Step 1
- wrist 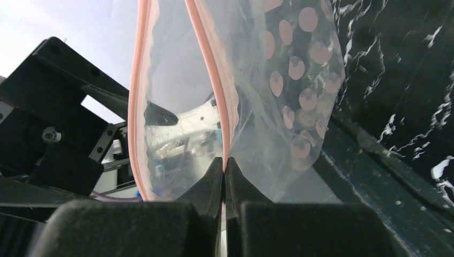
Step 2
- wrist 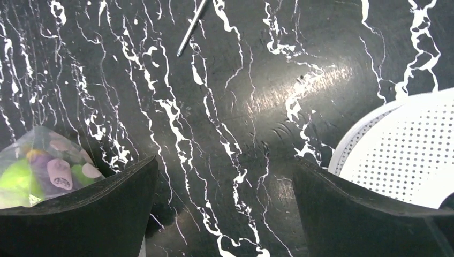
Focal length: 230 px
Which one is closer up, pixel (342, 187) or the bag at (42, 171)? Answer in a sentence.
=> Of pixel (342, 187) and the bag at (42, 171), the shallower in depth is pixel (342, 187).
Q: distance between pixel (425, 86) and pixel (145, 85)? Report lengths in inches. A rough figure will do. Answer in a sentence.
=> Taking depth into account, pixel (425, 86) and pixel (145, 85) are 13 inches apart.
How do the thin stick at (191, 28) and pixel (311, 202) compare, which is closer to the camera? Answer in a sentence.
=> Between the thin stick at (191, 28) and pixel (311, 202), the lens is nearest to pixel (311, 202).
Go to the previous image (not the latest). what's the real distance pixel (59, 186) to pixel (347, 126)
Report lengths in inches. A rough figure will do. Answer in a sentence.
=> Between pixel (59, 186) and pixel (347, 126), the distance is 14 inches.
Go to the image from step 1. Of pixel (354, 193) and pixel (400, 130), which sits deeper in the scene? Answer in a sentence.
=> Looking at pixel (354, 193) and pixel (400, 130), the one further back is pixel (354, 193).
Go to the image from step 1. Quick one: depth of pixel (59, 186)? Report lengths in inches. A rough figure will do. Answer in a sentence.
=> The picture puts pixel (59, 186) at a depth of 7 inches.
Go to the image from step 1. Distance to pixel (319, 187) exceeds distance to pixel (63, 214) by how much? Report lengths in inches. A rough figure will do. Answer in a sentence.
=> With pixel (63, 214) set to zero depth, pixel (319, 187) sits at 16 inches.
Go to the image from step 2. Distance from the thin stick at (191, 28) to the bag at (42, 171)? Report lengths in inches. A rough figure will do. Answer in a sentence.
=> The 3D distance between the bag at (42, 171) and the thin stick at (191, 28) comes to 10 inches.
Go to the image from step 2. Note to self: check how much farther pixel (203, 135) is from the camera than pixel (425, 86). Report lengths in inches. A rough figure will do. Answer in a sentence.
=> Pixel (203, 135) sits deeper in the scene than pixel (425, 86), by 3 inches.
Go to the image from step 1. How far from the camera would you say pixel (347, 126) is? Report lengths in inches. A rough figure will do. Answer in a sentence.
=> From where the picture was taken, pixel (347, 126) is about 13 inches away.
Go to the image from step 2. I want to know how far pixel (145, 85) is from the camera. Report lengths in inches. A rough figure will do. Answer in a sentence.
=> The range from the camera to pixel (145, 85) is 13 inches.
